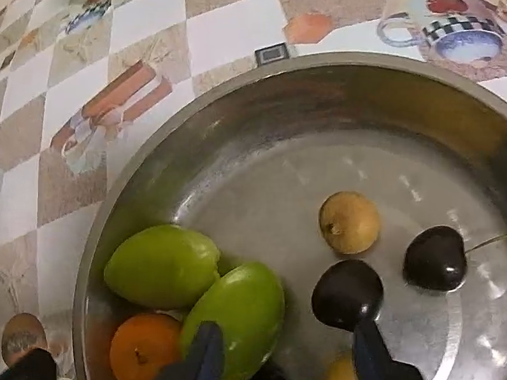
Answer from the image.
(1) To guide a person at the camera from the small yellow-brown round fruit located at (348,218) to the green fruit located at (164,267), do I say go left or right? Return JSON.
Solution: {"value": "left"}
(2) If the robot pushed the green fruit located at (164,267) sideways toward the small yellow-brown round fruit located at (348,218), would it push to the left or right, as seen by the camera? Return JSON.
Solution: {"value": "right"}
